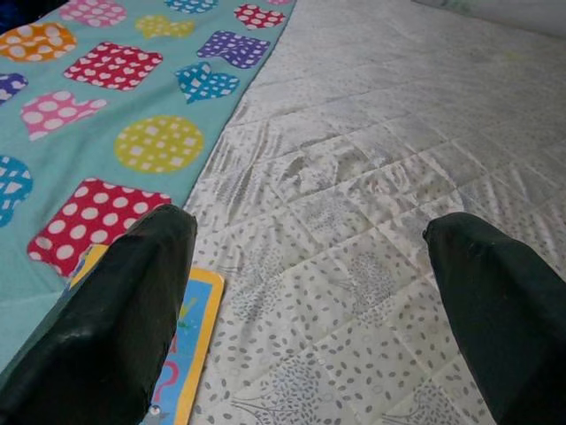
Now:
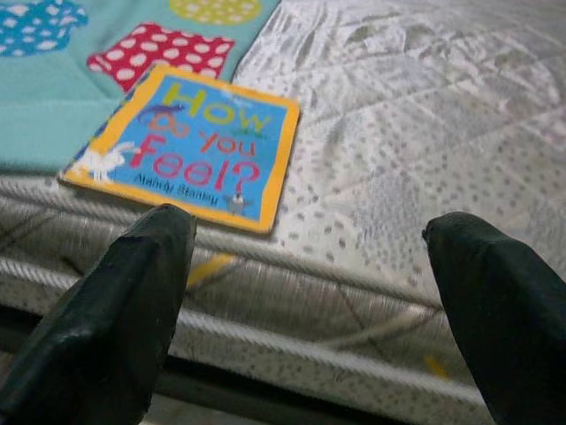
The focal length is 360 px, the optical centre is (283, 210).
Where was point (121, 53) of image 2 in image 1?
[62, 224]
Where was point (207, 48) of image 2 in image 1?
[145, 207]
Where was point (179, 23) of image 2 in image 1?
[121, 175]
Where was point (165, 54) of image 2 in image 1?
[105, 221]
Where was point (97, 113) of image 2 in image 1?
[35, 313]
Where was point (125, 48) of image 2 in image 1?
[66, 216]
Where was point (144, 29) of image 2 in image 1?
[86, 189]
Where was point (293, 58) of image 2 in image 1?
[227, 209]
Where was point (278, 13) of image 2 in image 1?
[219, 146]
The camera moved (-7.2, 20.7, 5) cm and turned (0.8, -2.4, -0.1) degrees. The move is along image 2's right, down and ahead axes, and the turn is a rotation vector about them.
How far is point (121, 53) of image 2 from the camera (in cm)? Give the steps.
Match in image 1: (62, 224)
Lens distortion: small
With the camera's turn undone = (62, 224) rotated by (-0.8, 2.4, 0.1) degrees = (82, 228)
Parallax in y = 228 − 53 = 175 px
Pixels from centre = 228 − 210 = 18 px
Depth = (focal length × move down − pixels from centre × move ahead) ÷ parallax = (360 × 20.7 − 18 × 5) ÷ 175 = (7452 − 90) ÷ 175 = 7362 ÷ 175 = 42.1 cm
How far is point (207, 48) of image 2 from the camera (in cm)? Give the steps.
Match in image 1: (145, 207)
Lens distortion: small
With the camera's turn undone = (145, 207) rotated by (-0.8, 2.4, 0.1) degrees = (162, 212)
Parallax in y = 212 − 48 = 164 px
Pixels from centre = 212 − 210 = 2 px
Depth = (focal length × move down − pixels from centre × move ahead) ÷ parallax = (360 × 20.7 − 2 × 5) ÷ 164 = (7452 − 10) ÷ 164 = 7442 ÷ 164 = 45.4 cm
